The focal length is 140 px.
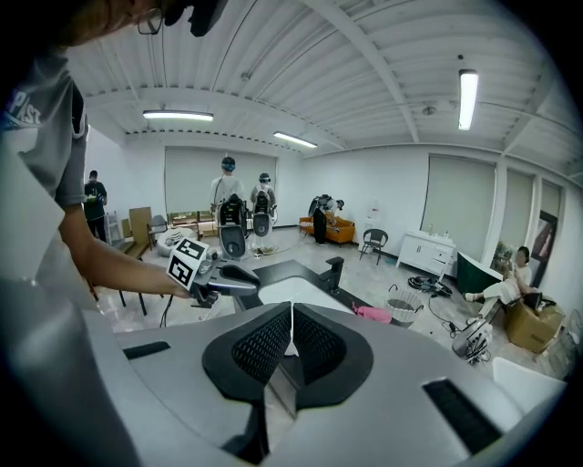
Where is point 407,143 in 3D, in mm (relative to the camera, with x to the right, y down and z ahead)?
(2471, -1922, 2076)

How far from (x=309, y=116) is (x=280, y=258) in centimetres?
287.8

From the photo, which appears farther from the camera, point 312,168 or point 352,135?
point 312,168

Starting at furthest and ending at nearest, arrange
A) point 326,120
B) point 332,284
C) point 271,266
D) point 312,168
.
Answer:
1. point 312,168
2. point 326,120
3. point 271,266
4. point 332,284

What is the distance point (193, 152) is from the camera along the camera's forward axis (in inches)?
116.07

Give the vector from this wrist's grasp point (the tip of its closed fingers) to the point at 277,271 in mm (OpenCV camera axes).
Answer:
(-78, 177, 727)

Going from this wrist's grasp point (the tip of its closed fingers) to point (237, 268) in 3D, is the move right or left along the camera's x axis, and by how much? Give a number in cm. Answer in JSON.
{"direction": "left", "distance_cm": 12.2}

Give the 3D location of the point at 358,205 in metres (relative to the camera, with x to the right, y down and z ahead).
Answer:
(1.805, -0.766, 3.430)

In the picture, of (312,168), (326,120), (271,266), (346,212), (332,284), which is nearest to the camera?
(332,284)

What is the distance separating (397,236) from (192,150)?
223.12 inches

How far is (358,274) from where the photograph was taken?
222.1 cm

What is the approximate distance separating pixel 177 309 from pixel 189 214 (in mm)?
2981

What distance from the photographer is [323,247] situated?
3342mm

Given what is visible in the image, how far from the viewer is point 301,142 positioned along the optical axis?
274.0 centimetres

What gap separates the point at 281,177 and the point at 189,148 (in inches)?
114.54

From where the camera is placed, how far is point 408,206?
2.50 meters

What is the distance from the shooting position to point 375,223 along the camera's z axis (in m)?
2.97

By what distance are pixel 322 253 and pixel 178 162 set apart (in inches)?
171.49

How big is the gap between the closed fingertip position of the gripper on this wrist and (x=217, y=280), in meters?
0.22

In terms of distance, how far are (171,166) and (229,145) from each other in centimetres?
167.7

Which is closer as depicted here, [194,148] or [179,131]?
[179,131]

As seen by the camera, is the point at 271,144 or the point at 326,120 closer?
the point at 326,120

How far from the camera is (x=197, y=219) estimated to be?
3.42 meters

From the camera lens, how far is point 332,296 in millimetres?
629

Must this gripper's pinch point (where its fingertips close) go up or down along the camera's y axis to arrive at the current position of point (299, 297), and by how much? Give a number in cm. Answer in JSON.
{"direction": "down", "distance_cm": 25.7}

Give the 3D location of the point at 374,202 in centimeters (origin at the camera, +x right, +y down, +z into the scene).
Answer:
(200.5, -75.0, 295.6)

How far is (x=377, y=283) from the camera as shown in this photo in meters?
1.95
